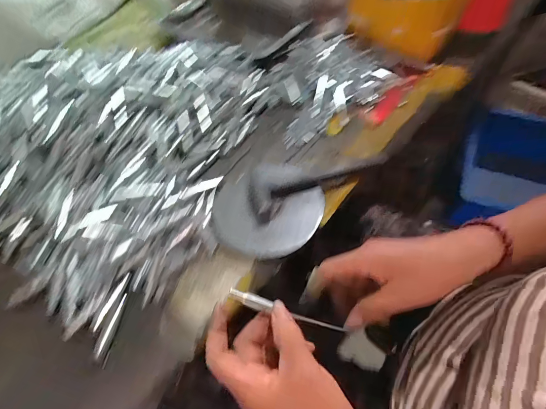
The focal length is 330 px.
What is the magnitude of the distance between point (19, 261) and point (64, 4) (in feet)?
1.757

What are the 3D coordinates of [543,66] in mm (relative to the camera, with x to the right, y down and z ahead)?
(987, -506, 1212)

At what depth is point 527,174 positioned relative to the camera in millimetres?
1051

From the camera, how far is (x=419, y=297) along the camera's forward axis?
295mm

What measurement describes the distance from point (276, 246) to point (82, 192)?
233 mm

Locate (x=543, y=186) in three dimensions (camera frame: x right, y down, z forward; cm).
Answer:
(82.2, -5.6, 100.8)

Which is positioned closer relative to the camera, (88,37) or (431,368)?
(431,368)

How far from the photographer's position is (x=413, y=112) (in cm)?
48.6

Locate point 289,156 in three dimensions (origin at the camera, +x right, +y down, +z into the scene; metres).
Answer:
(0.023, -0.066, 0.455)

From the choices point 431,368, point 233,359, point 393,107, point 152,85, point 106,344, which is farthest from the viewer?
point 393,107

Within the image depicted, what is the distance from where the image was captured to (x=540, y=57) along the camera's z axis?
3.844 ft

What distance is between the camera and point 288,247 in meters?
0.362

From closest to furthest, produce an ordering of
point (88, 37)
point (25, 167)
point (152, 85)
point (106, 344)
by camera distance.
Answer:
point (106, 344) → point (25, 167) → point (152, 85) → point (88, 37)

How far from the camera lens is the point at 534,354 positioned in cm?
24.4

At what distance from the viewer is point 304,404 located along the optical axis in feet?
0.824

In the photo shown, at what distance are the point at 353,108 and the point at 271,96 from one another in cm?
12.5

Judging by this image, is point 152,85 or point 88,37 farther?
point 88,37

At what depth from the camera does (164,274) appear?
1.146 feet

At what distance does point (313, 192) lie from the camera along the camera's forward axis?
401mm

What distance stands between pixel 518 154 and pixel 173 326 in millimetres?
1128

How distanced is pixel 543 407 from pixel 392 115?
1.261 feet

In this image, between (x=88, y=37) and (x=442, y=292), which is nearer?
(x=442, y=292)

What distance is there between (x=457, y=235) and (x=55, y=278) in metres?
0.401
